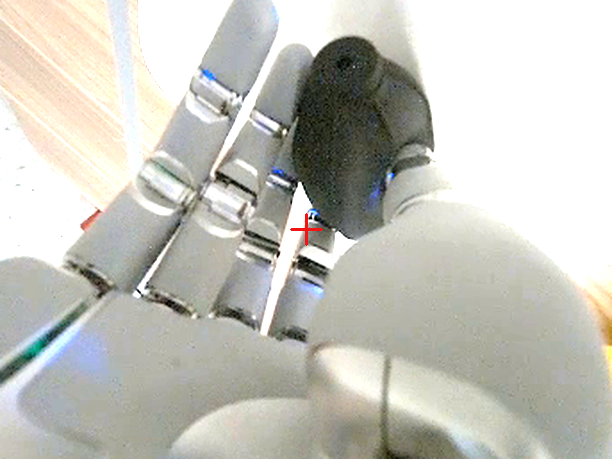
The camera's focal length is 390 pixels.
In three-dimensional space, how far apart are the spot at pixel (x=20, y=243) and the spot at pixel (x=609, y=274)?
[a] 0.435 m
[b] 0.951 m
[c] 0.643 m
[b]
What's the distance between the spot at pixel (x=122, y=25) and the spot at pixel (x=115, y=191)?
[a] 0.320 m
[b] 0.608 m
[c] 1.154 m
[a]
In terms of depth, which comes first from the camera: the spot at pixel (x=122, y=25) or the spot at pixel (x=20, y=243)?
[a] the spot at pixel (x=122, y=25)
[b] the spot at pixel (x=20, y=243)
[a]
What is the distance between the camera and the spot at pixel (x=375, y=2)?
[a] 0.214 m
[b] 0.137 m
[b]
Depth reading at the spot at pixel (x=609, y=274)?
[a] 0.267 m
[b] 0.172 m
[b]
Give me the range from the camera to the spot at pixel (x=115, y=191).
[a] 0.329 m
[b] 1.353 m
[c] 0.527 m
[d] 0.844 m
[c]
